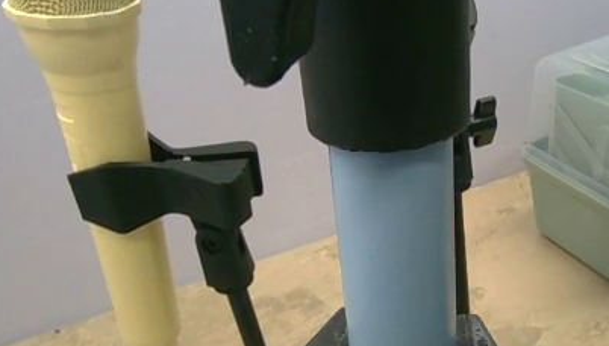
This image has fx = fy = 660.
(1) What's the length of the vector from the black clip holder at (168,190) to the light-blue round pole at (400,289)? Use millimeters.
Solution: 235
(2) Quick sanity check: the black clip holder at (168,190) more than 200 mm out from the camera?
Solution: Yes.
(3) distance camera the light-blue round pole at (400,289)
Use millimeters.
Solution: 97
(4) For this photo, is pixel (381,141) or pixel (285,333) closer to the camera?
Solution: pixel (381,141)
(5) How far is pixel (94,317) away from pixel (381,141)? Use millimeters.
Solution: 730
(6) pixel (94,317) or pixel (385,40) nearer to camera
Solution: pixel (385,40)
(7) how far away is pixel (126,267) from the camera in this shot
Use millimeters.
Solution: 344
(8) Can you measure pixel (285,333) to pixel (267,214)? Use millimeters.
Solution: 158
